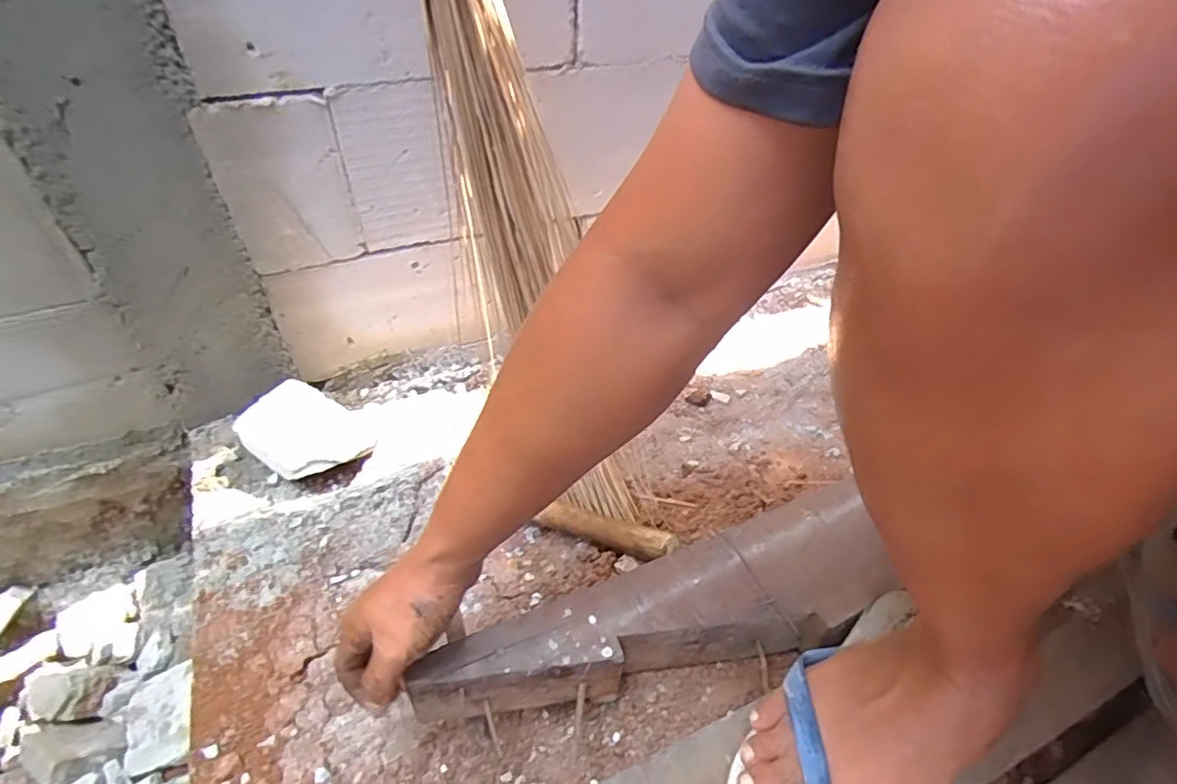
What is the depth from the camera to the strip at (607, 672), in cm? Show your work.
Opposite edges: (406, 684), (797, 638)
True span across the view ≈ 30.6 cm
Apparent span = √((797 − 406)² + (684 − 638)²) = 394 px
Focal length ≈ 610 px
Distance from the camera = focal length × true span ÷ apparent span = 610 × 30.6 ÷ 394 = 47.4 cm
